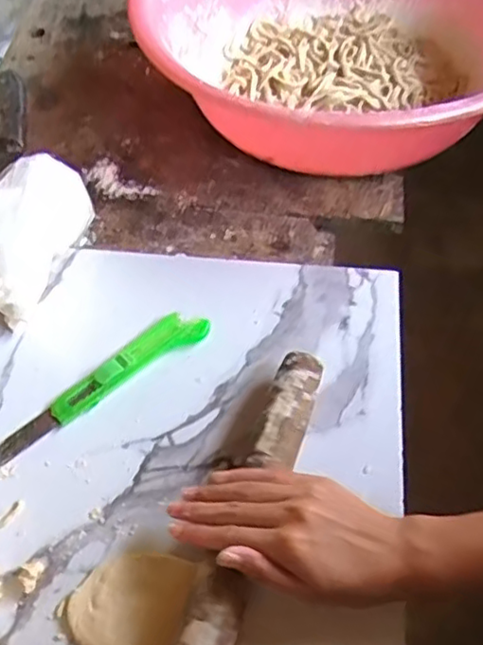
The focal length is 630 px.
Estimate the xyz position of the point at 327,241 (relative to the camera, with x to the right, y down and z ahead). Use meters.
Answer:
(0.082, -0.077, 0.622)

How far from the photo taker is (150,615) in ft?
1.29

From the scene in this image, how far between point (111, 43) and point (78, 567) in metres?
0.63

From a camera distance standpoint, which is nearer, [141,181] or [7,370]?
[7,370]

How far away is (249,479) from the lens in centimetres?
40.4

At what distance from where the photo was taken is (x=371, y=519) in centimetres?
38.6

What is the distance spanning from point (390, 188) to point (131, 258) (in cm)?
26.4

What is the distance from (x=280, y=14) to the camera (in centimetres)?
79.1

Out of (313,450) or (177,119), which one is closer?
(313,450)

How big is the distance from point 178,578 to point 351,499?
0.13 metres

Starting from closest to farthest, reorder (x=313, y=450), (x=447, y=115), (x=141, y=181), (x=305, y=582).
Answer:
(x=305, y=582)
(x=313, y=450)
(x=447, y=115)
(x=141, y=181)

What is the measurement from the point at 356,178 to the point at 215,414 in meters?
0.30

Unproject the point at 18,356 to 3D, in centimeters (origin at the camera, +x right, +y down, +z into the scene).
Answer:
(-18.5, 2.9, 51.8)

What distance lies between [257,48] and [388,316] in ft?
1.29

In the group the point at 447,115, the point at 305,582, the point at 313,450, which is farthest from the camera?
the point at 447,115

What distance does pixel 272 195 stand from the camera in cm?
63.9

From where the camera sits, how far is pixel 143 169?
2.185 feet

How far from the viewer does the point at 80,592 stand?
403 mm

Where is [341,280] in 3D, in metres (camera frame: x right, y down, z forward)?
(0.087, -0.035, 0.562)

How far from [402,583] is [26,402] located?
1.018ft

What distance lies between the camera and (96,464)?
0.46 metres

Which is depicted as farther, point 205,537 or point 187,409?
point 187,409

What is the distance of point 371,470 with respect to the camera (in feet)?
1.51
